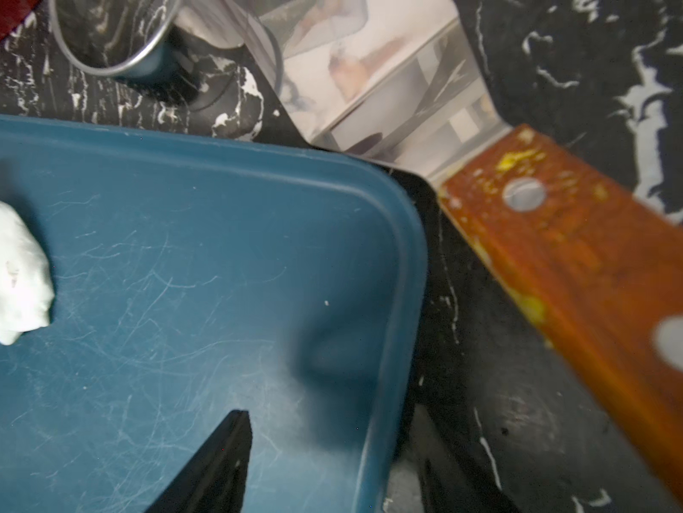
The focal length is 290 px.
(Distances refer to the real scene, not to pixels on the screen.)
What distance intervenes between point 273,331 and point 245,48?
0.388ft

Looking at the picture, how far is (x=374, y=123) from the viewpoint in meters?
0.11

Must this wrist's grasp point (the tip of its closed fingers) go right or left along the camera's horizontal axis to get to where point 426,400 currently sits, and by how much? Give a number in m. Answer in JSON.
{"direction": "right", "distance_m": 0.034}

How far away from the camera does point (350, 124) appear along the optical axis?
0.371ft

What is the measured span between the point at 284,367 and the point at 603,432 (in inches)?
4.38

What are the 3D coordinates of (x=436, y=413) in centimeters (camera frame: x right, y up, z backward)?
(3.5, -5.4, -10.7)

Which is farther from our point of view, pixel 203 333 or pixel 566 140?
pixel 203 333

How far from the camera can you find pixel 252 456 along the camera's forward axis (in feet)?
0.39

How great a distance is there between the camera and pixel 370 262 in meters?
0.11

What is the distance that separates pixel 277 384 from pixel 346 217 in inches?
2.80

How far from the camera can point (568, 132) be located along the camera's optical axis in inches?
3.85

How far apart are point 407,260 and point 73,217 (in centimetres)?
18.3

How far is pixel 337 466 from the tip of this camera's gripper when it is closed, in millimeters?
30

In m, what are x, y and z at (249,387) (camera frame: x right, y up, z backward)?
(-0.040, -0.053, -0.122)

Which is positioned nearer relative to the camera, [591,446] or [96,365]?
[591,446]

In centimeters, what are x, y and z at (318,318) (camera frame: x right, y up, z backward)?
(-1.0, -2.4, -11.6)

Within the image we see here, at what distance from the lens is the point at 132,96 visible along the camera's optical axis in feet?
0.48

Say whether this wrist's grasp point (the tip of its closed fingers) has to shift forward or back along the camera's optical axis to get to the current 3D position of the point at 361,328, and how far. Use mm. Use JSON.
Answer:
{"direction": "forward", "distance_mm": 18}

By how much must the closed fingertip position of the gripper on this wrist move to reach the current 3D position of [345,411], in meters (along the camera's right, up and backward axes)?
(0.004, -0.005, -0.017)

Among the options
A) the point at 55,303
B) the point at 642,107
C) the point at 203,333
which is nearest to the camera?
the point at 642,107

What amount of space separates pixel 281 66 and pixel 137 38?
0.09m

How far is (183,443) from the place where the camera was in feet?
0.42

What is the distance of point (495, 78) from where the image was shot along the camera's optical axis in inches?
4.07

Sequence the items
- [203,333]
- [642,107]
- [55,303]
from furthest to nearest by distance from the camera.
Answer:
[55,303] > [203,333] > [642,107]

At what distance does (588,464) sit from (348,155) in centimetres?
12.7

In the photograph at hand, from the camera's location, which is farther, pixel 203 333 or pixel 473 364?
pixel 203 333

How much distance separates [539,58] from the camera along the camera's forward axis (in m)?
0.10
